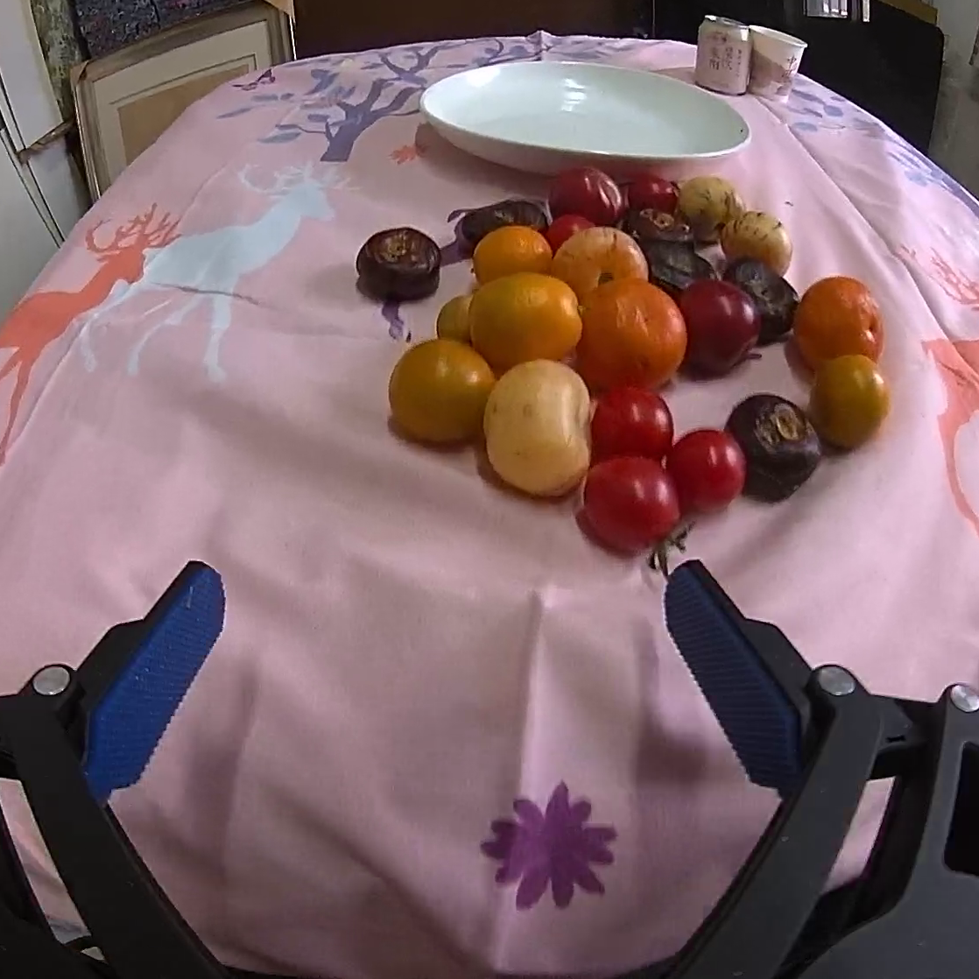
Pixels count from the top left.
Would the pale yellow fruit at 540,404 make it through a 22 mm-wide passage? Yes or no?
No
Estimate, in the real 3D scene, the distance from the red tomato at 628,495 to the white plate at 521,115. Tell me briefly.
Estimated: 367 mm.
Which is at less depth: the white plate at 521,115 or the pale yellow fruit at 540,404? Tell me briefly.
The pale yellow fruit, I think.
